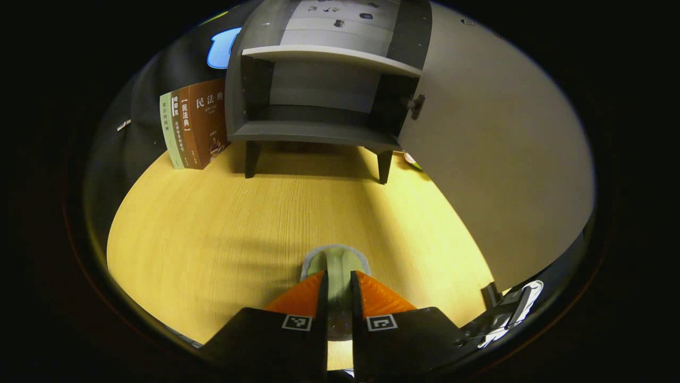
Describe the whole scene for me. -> A gripper with black and orange jaws is holding a greenish object over a light wooden tabletop. Across the table stands a small dark cabinet-like piece on short legs, with an open compartment. Books with Chinese writing stand to its left, and a large plain pale surface fills the right side.
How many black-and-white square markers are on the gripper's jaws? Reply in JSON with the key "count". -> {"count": 2}
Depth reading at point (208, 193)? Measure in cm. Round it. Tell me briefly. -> It's about 29 centimeters away.
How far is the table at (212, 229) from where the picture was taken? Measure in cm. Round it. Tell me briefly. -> About 24 centimeters from the camera.
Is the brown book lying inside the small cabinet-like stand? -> No, it's standing beside it.
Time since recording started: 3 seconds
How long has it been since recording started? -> 3 seconds
